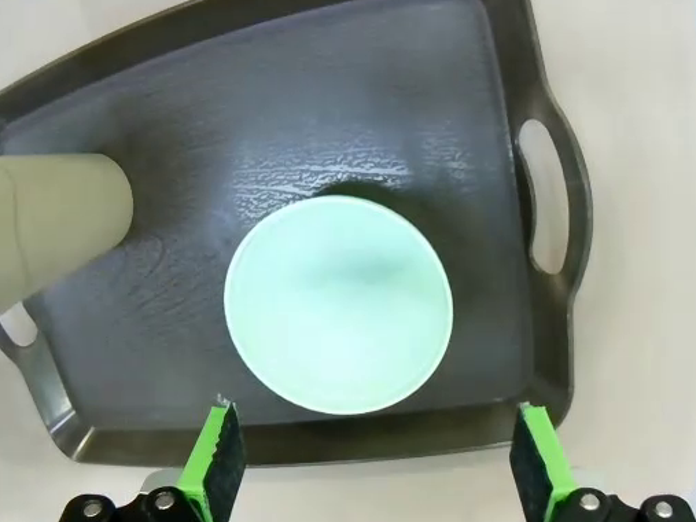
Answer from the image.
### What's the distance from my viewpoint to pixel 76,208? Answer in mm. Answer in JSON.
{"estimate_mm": 236}

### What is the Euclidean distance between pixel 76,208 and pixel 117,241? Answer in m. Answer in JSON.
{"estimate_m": 0.067}

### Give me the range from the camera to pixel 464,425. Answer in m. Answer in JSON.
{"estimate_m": 0.293}

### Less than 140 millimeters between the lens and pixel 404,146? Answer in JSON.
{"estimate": false}

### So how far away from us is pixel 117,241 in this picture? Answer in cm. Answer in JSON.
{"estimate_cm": 30.1}

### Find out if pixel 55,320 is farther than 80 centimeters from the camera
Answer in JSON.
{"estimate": false}

